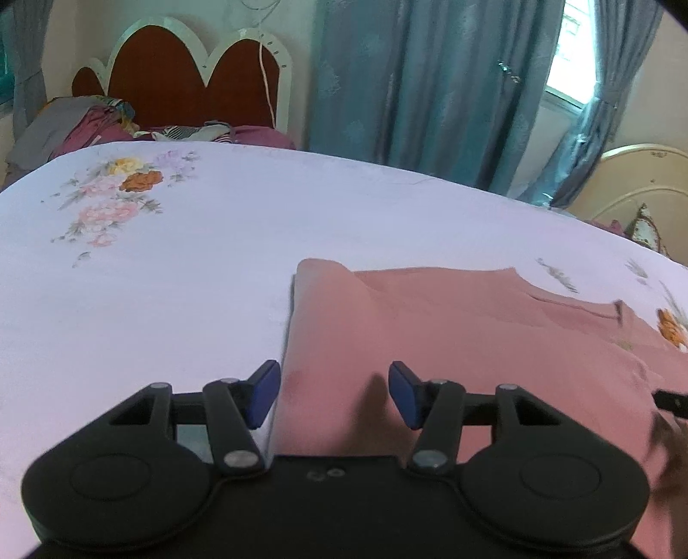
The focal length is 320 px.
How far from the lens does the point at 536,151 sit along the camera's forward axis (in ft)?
3.375

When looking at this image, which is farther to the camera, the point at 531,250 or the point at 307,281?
the point at 531,250

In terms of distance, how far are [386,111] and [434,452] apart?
3.947ft

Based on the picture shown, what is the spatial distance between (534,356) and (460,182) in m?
1.117

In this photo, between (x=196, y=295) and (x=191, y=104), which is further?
(x=191, y=104)

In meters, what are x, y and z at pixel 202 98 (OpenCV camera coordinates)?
(-0.563, -0.818, 1.096)

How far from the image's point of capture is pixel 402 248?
0.269 meters

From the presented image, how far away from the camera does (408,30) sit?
2.692 ft

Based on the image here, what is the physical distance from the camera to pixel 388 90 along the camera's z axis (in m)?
0.973

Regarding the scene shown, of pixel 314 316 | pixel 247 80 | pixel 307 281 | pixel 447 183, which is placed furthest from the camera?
pixel 247 80

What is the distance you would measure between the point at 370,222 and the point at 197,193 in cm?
18.3

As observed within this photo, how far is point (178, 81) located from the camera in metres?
1.047

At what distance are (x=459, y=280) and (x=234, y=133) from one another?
3.949ft

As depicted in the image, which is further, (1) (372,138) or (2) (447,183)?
(1) (372,138)

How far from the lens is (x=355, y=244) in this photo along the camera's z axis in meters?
0.266

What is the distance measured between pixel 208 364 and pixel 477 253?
0.817 ft

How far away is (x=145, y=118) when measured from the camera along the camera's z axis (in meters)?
1.153

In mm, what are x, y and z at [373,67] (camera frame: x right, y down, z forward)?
(133, -787, 921)

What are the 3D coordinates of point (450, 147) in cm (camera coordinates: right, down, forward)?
(44.0, -54.6, 107.8)

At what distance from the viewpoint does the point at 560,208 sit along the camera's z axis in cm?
103.8

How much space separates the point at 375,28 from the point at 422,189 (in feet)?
2.978

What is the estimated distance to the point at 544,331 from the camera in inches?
8.24

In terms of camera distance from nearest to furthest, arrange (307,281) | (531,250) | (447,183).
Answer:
(307,281)
(531,250)
(447,183)
